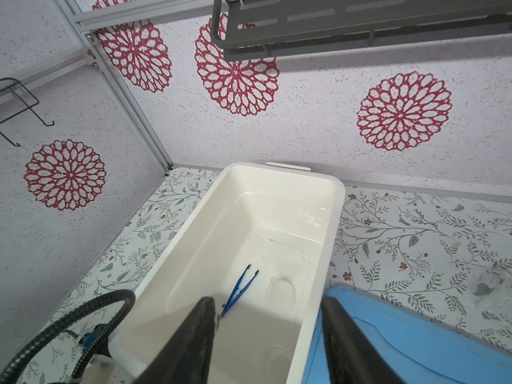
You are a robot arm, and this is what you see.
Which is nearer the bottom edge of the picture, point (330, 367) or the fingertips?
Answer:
Point (330, 367) is nearer the bottom of the picture than the fingertips.
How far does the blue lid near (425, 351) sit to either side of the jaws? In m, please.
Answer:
It comes to 0.236 meters right.
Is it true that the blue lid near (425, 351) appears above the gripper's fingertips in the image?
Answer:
No.
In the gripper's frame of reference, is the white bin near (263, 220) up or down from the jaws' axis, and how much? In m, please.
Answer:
It's 0.214 meters down in the gripper's frame.
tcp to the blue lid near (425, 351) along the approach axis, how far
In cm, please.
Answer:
Approximately 11.8 centimeters.
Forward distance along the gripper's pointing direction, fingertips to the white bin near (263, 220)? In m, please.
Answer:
0.367 meters more.
